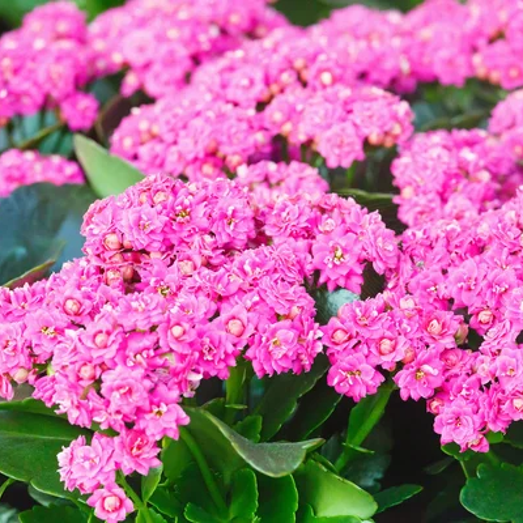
* **range to the dense flower bunch at (253, 134):** 46.6 centimeters
* **spatial distance the plant stem at (366, 424) to the pink flower at (354, 377):** 3.1 centimeters
* **the pink flower at (354, 377) z distance from camera:** 36.9 centimeters
* **the plant stem at (366, 424) depth:** 39.6 centimeters
* **the point at (443, 103) camera depth:** 60.5 centimeters
* **the green leaf at (262, 451) camera range:** 35.6 centimeters
* **farther target (the point at (447, 344), the point at (186, 59)):** the point at (186, 59)
* **d(the dense flower bunch at (253, 134), the green leaf at (262, 451)):** 14.2 centimeters
